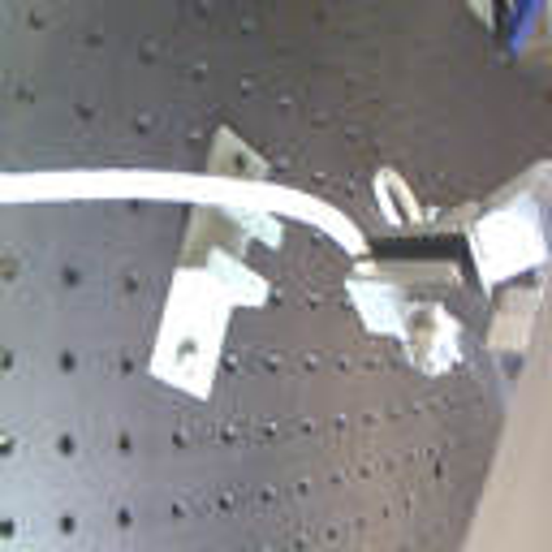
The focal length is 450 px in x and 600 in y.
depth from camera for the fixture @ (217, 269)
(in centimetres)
About 17.0 cm
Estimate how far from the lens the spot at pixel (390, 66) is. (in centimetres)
About 28.2 cm
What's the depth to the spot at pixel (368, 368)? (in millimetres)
About 262 mm
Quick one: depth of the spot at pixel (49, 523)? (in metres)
About 0.152 m
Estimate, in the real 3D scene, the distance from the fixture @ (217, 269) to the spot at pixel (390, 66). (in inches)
About 7.1 in
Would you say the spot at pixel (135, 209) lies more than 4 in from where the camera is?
Yes
